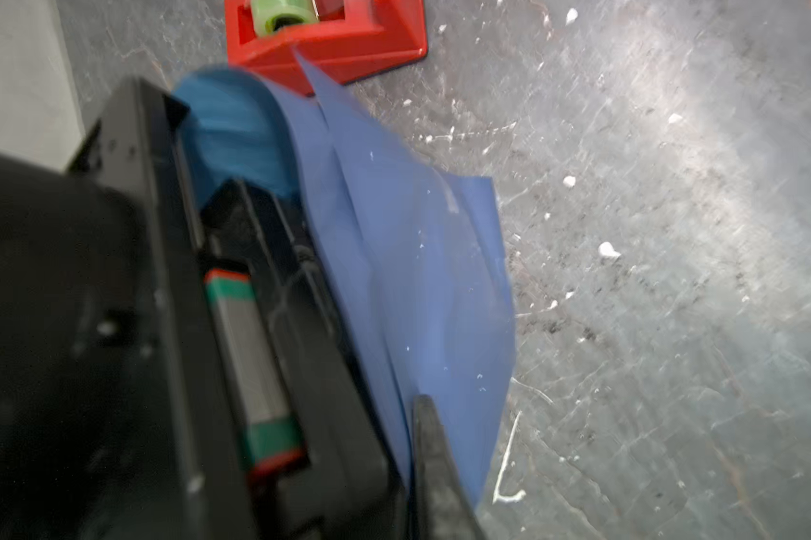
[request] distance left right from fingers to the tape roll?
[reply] left: 9.2 cm
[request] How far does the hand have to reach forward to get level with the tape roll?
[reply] approx. 21.4 cm
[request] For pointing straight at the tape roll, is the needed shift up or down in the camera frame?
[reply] up
